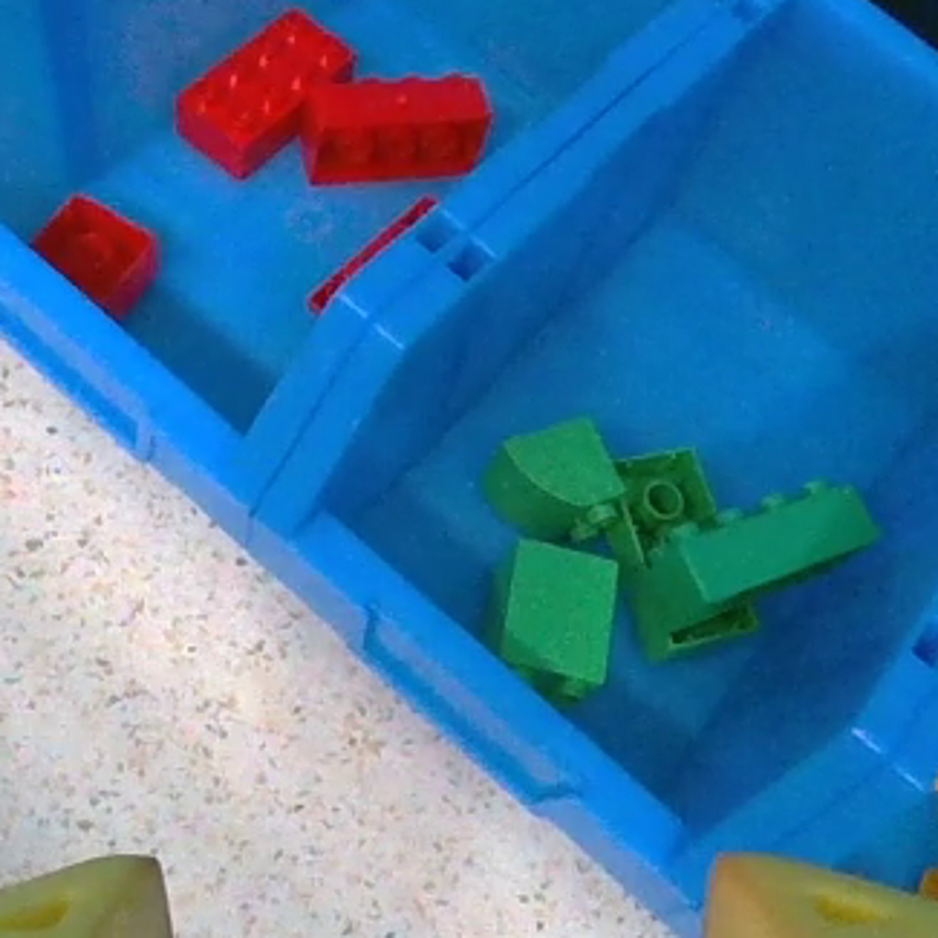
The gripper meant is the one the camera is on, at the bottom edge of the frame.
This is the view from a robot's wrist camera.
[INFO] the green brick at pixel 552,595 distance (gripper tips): 24.0 centimetres.
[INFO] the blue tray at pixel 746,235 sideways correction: Right: 11.7 centimetres.
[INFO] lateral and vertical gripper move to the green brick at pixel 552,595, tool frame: Right: 3.6 centimetres / down: 10.1 centimetres.
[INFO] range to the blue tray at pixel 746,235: 41.6 centimetres.
